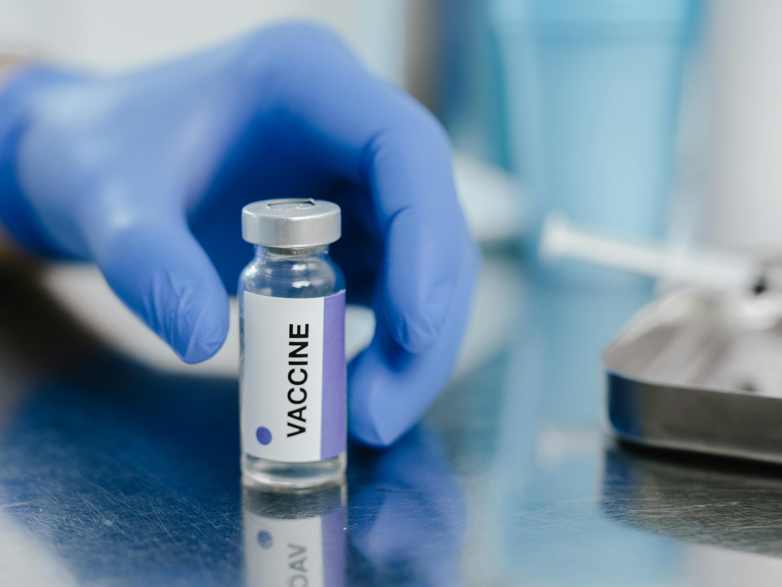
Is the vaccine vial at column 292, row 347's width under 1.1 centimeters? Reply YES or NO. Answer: NO
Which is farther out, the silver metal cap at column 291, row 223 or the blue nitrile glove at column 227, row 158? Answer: blue nitrile glove
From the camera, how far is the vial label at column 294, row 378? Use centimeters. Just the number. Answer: 30.2
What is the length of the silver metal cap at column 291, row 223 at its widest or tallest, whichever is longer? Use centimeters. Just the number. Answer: 2.0
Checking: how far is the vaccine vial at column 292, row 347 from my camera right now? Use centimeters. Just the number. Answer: 30.0
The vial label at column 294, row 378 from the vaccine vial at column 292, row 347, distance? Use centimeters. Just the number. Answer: 0.7
